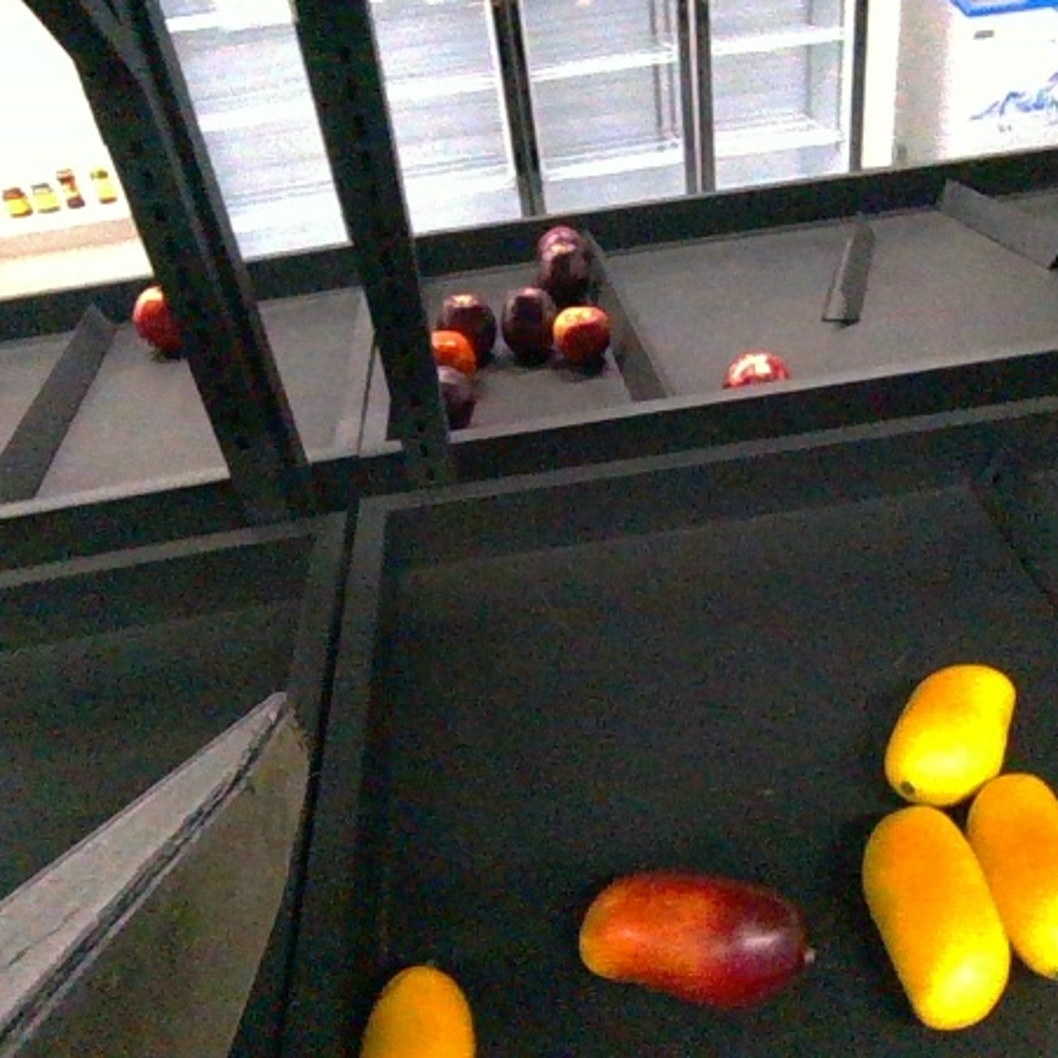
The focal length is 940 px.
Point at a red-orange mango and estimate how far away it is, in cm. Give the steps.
Pixel: (693, 934)
Opposite edges: (585, 915), (806, 959)
Size in the image = sqrt((806 - 585)^2 + (959 - 915)^2) = 225 px
True size: about 12.1 cm
Depth = focal length * true size / size in the image = 940 * 12.1 / 225 = 50.6 cm
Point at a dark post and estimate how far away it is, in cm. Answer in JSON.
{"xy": [364, 188], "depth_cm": 73.0}
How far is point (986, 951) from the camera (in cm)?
46.7
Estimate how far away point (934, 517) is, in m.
0.845
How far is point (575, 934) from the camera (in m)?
0.540
